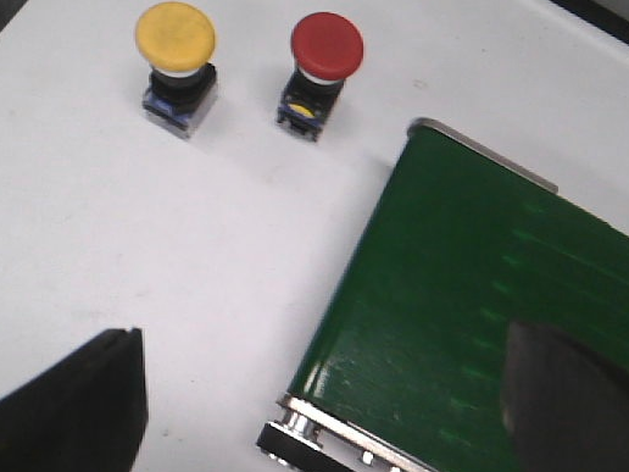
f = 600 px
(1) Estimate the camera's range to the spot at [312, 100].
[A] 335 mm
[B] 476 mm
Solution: [A] 335 mm
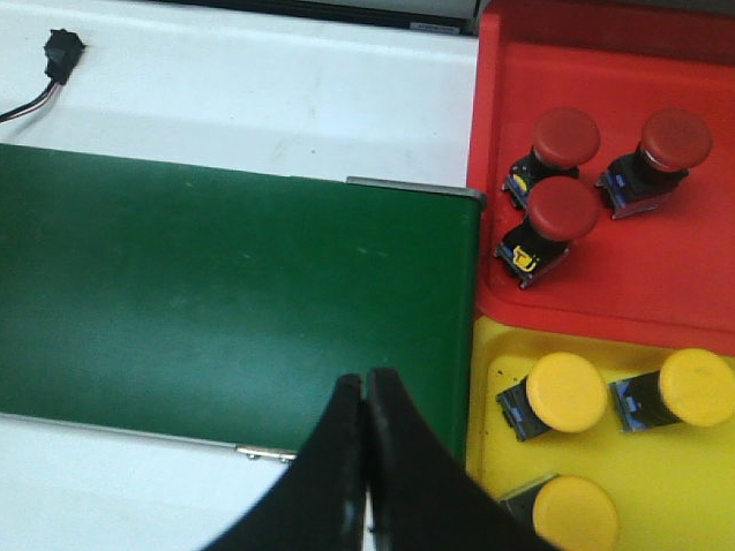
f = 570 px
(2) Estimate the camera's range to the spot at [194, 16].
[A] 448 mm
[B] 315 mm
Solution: [A] 448 mm
